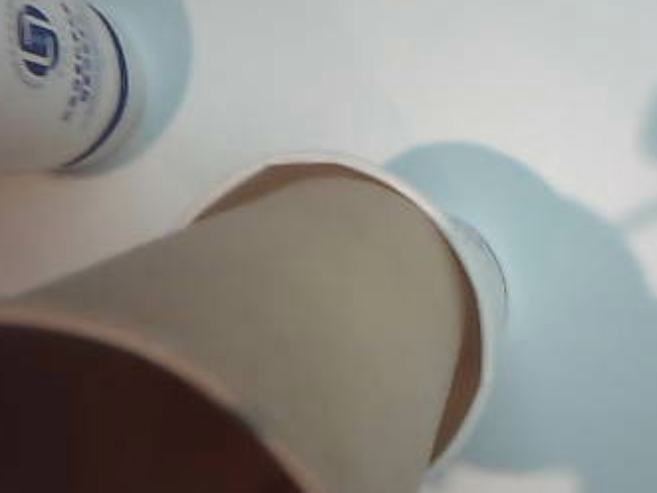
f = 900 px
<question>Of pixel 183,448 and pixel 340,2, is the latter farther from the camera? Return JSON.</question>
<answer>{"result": true}</answer>
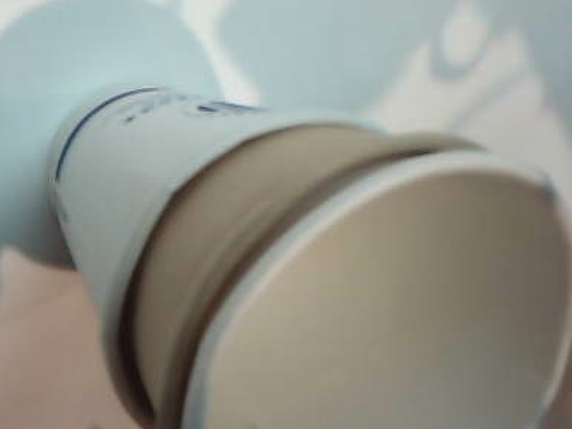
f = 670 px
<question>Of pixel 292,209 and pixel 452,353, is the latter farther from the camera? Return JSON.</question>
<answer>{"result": true}</answer>
